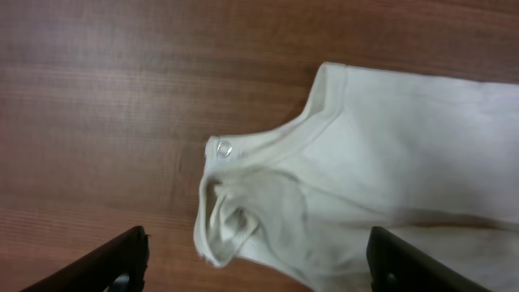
* **the snap-button hem @ (x=223, y=149) approach depth from the gripper tips (millimetres):** 92
* **the snap-button hem @ (x=223, y=149) left-right relation to gripper:** left
